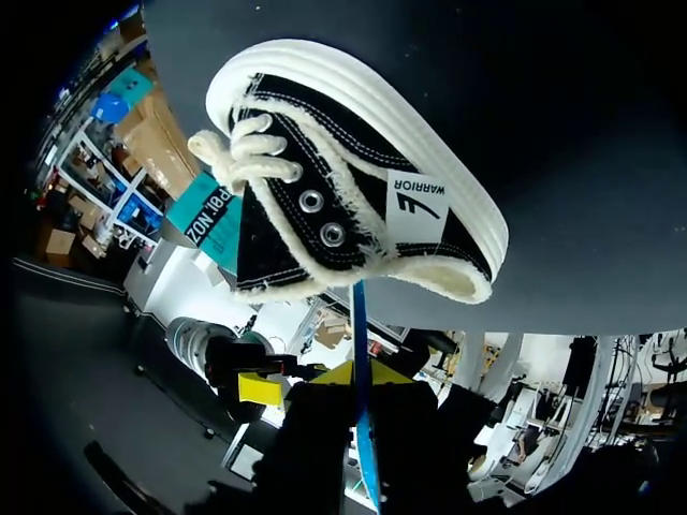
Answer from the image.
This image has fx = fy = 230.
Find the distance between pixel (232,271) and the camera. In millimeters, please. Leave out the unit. 458
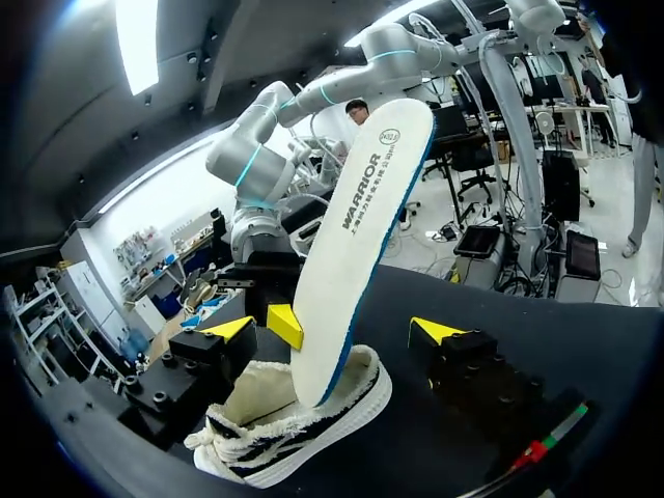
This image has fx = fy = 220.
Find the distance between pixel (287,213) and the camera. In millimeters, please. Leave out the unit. 1348
